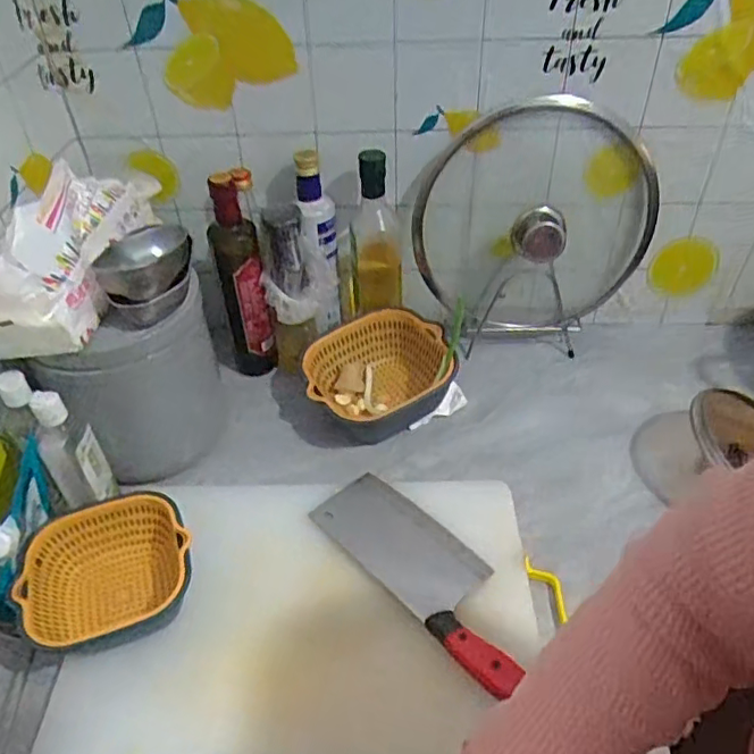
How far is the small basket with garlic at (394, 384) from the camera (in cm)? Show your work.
Edges: (310, 400), (443, 329)
Real span ≈ 19.6 cm
Span in pixels = √((443 − 310)² + (400 − 329)²) = 151 px
Focal length ≈ 650 px
Depth = focal length × real span / span in pixels = 650 × 19.6 / 151 = 84.4 cm
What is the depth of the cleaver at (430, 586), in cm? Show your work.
Edges: (337, 491), (524, 674)
Real span ≈ 26.6 cm
Span in pixels = √((524 − 337)² + (674 − 491)²) = 262 px
Depth = focal length × real span / span in pixels = 650 × 26.6 / 262 = 66.0 cm
